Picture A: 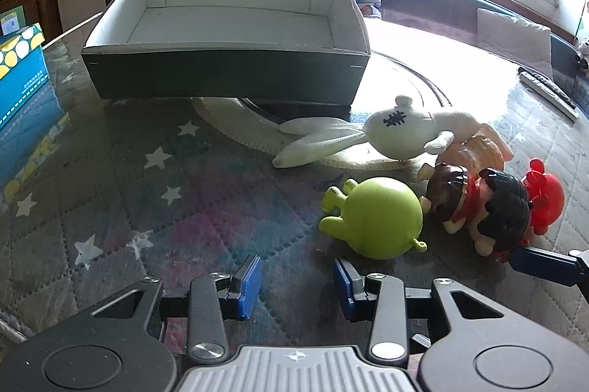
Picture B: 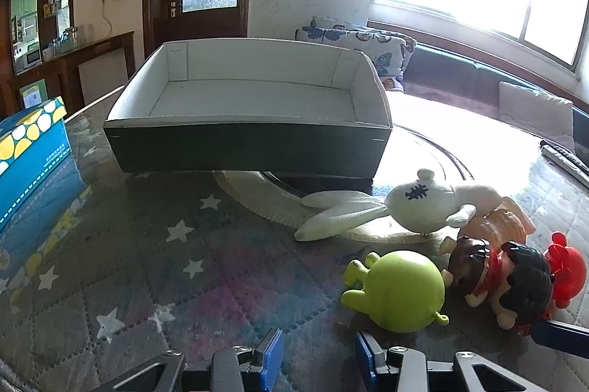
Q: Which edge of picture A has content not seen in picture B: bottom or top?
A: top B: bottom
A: B
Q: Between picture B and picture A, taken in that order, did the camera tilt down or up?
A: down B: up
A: A
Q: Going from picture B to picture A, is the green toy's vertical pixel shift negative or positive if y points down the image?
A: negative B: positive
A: A
